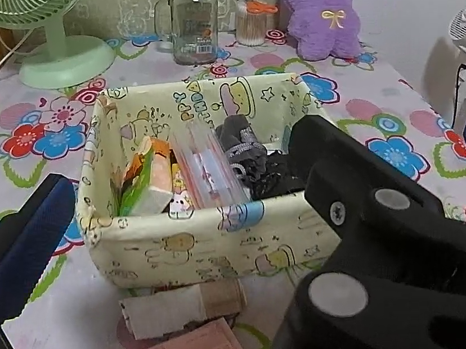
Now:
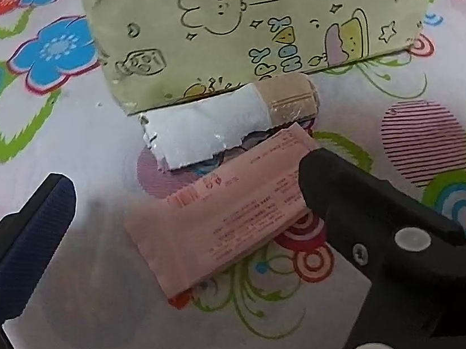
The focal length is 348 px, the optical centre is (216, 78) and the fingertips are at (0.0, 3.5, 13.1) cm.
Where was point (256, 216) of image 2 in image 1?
out of view
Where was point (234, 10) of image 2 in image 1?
[184, 256]
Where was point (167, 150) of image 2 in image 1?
[134, 328]
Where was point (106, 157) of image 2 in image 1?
[97, 320]
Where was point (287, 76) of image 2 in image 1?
[225, 281]
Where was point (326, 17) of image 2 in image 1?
[255, 253]
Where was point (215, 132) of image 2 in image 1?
[166, 321]
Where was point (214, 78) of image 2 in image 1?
[172, 281]
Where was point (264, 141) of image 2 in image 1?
[198, 328]
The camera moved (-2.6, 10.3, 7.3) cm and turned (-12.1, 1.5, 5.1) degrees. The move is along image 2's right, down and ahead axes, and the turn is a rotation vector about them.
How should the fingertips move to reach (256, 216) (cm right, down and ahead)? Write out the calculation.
In image 1: out of view, so can't triangulate
Depth by eye ≈ 13.0 cm
Right of the camera ≈ 1.6 cm
Down from the camera ≈ 5.5 cm
Offset = (right, down, depth) - fingertips = (1.6, 5.5, 13.0) - (0.0, 3.5, 13.1) = (1.6, 2.0, -0.1) cm
Would closing now pinch that exact spot? no
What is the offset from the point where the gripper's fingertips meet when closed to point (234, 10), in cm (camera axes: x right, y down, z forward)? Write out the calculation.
In image 1: (184, 256)
Lens distortion: too large to triangulate
Depth by eye ≈ 15.3 cm
Right of the camera = (x - centre x) × depth / focal length = (234 - 216) × 15.3 / 348 = 0.8 cm
Down from the camera = (y - centre y) × depth / focal length = (10 - 78) × 15.3 / 348 = -3.0 cm
Offset = (right, down, depth) - fingertips = (0.8, -3.0, 15.3) - (0.0, 3.5, 13.1) = (0.8, -6.5, 2.2) cm
Would closing now pinch that exact spot? no
